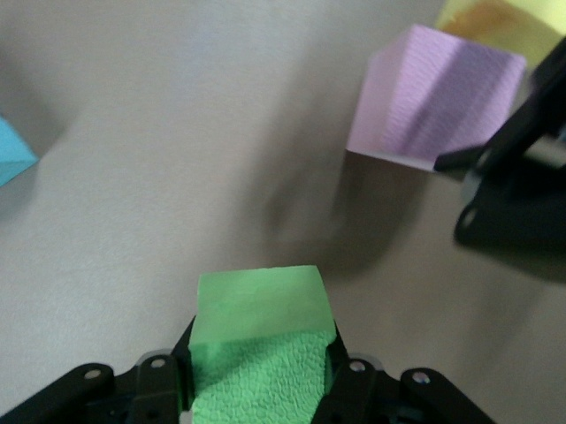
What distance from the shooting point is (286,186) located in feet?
0.752

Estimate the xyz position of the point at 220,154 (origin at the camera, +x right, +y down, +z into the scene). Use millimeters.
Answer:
(-42, -40, 222)

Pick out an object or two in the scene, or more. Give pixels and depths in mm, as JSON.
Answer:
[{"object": "green block", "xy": [259, 340], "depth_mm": 129}]

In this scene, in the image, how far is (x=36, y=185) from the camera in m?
0.217

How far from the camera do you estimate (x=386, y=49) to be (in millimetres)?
187

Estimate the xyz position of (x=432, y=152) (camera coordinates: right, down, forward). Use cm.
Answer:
(7.2, -3.1, 16.8)

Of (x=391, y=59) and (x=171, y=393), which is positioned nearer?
(x=171, y=393)

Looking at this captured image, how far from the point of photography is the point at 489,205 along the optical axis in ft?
0.410

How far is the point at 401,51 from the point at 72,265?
0.237 m

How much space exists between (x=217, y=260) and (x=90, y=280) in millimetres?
87

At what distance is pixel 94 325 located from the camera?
0.781ft

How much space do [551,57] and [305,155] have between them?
0.438 ft

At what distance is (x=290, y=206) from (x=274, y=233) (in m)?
0.022

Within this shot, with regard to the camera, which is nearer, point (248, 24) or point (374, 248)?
point (248, 24)

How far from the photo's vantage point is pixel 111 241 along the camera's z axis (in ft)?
0.747

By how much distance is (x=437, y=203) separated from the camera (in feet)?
0.788

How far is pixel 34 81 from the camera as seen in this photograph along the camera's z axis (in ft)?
0.671

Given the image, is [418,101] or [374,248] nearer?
[418,101]
